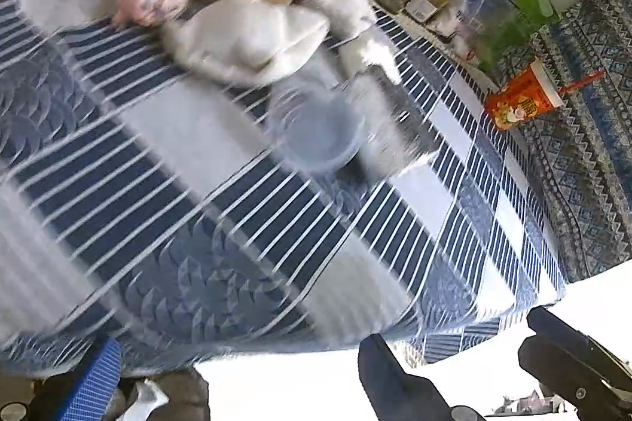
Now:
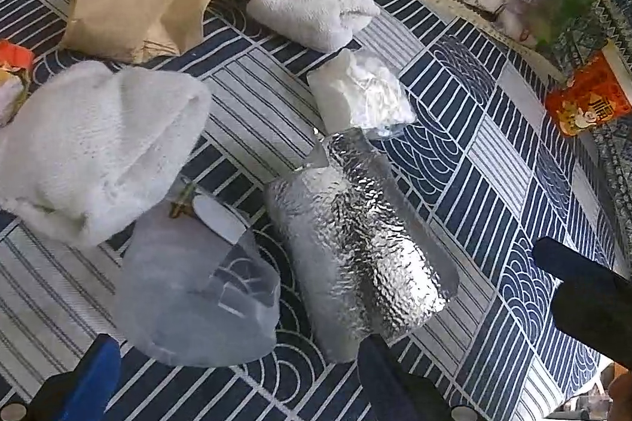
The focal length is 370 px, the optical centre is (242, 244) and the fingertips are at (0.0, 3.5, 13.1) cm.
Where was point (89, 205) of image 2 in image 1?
[270, 58]
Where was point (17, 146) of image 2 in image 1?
[214, 21]
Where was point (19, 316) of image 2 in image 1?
[181, 132]
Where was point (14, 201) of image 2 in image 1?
[199, 55]
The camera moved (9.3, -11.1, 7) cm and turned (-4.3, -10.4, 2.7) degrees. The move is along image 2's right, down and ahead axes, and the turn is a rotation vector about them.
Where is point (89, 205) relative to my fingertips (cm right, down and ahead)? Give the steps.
Same point in image 1: (270, 58)
Lens distortion: large, but it mostly cancels out here
Without the rotation = (270, 58) rotated by (4.3, 10.4, -2.7) degrees = (332, 13)
Disparity in x = 332 - 89 = 243 px
Pixels from centre = 332 - 242 = 90 px
Depth = (focal length · move right - pixels from centre · move ahead) / disparity = (370 · 9.3 - 90 · 7) / 243 = (3441 - 630) / 243 = 2811 / 243 = 11.6 cm
Right of the camera ≈ -5.1 cm
Down from the camera ≈ -1.3 cm
Offset = (right, down, depth) - fingertips = (-5.1, -1.3, 11.6) - (0.0, 3.5, 13.1) = (-5.1, -4.8, -1.5) cm
If I closed now, would that point be between the fingertips? no
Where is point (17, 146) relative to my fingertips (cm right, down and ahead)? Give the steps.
Same point in image 1: (214, 21)
Lens distortion: too large to triangulate
Depth by eye ≈ 11.1 cm
Right of the camera ≈ -8.0 cm
Down from the camera ≈ -3.5 cm
Offset = (right, down, depth) - fingertips = (-8.0, -3.5, 11.1) - (0.0, 3.5, 13.1) = (-8.0, -7.0, -2.0) cm
If I closed now, would that point be between the fingertips? no
